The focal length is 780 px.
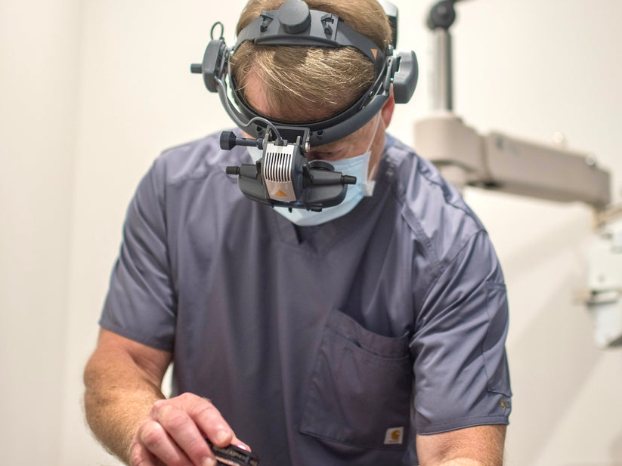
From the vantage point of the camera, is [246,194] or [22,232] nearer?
[246,194]

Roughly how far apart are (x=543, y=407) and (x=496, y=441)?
5.00ft

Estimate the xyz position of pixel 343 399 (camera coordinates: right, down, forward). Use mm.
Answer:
(51, 261, 1211)

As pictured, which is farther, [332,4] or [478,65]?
[478,65]

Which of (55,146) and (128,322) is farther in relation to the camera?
(55,146)

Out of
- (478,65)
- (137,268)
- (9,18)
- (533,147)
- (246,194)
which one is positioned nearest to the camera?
(246,194)

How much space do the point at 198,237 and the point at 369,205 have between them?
0.95ft

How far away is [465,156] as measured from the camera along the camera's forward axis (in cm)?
201

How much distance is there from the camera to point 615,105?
2.67 metres

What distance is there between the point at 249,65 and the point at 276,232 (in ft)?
0.98

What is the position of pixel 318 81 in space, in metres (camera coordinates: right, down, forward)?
(0.01, -0.20, 1.03)

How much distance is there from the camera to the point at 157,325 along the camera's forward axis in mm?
1265

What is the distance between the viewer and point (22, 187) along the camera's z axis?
1927mm

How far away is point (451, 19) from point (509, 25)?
0.63m

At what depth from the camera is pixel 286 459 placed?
4.06 ft

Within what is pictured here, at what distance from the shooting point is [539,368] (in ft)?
8.27

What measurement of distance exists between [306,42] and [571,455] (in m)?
1.94

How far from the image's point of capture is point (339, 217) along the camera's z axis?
1.25 meters

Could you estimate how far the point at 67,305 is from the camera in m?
2.35

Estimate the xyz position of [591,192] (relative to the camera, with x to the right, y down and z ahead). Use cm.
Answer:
(85, -12, 232)

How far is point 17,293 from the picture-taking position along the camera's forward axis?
6.19ft

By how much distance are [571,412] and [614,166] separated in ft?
2.82

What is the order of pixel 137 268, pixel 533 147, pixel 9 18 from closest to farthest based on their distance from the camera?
pixel 137 268, pixel 9 18, pixel 533 147
